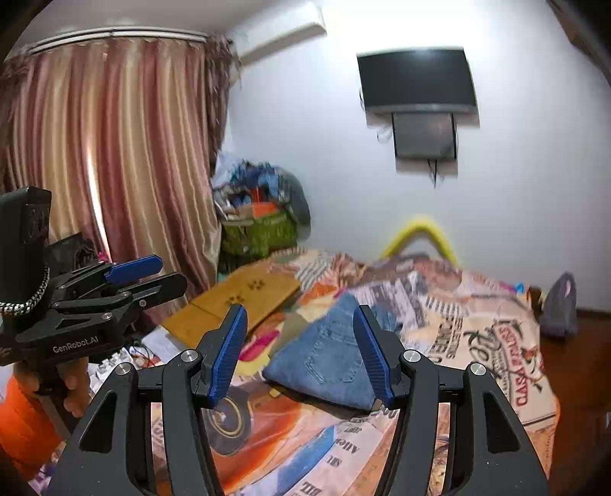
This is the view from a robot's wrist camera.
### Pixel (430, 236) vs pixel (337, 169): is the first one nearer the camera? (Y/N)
Y

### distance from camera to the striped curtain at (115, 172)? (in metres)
Roughly 1.18 m from the viewpoint.

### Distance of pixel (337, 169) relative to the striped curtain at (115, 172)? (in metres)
Close to 1.60 m.

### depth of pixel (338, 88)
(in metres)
Around 1.37 m.

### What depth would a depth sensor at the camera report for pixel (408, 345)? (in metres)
Depth: 0.54 m.

